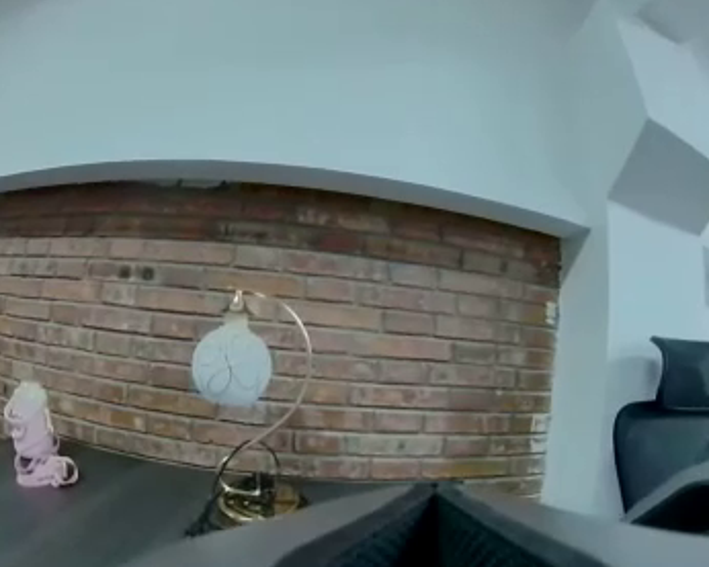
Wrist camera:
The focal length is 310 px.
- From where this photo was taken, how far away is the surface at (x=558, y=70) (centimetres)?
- roughly 72.5cm
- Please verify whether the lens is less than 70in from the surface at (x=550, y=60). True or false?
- true
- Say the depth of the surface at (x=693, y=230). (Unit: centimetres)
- roughly 56.2cm
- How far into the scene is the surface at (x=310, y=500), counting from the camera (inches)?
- roughly 21.2in
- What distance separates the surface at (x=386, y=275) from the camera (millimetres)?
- roughly 734mm
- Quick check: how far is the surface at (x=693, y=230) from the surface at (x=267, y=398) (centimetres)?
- roughly 124.3cm
